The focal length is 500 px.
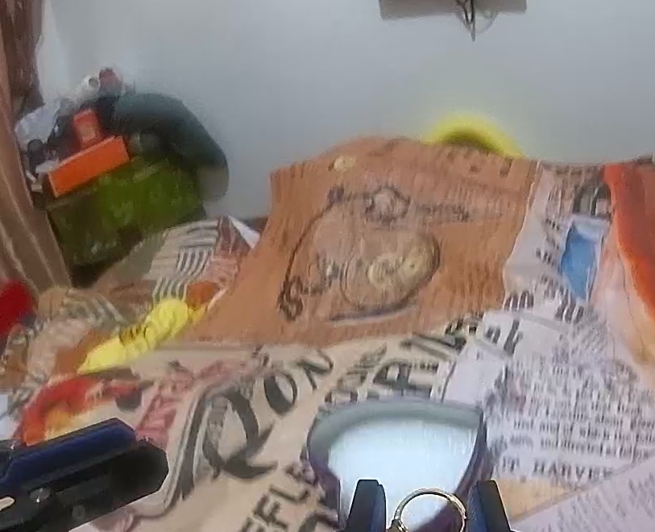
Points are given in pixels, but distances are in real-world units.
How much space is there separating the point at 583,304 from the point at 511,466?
0.250 meters

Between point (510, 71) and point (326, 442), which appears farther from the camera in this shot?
point (510, 71)

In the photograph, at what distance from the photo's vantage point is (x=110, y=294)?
1111 mm

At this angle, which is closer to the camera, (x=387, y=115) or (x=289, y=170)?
(x=289, y=170)

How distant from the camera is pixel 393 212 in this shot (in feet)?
2.217

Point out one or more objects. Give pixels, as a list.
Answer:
- gold ring [427, 524]

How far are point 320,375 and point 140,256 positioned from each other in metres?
0.984

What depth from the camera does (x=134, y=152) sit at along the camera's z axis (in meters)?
1.585

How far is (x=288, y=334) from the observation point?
59.4cm

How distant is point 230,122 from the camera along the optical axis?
1.758 meters

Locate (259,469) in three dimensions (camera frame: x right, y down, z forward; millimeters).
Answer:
(-46, 124, 292)

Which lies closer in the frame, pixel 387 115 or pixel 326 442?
pixel 326 442

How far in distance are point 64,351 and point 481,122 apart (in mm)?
1225

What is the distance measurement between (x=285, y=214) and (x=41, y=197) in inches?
52.74

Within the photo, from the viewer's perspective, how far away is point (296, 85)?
1584 millimetres

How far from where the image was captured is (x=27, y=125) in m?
1.701

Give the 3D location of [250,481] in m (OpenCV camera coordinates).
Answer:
(-0.051, 0.129, 0.283)

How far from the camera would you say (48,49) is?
1.901 meters
